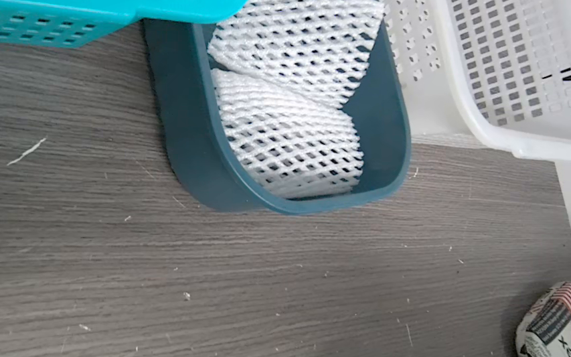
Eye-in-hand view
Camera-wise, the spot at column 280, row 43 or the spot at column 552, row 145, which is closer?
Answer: spot at column 280, row 43
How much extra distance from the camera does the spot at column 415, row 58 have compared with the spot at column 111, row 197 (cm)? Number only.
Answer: 9.9
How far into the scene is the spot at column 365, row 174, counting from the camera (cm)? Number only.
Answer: 30.2
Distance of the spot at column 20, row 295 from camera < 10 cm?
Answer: No.
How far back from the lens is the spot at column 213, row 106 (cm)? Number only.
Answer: 20.6
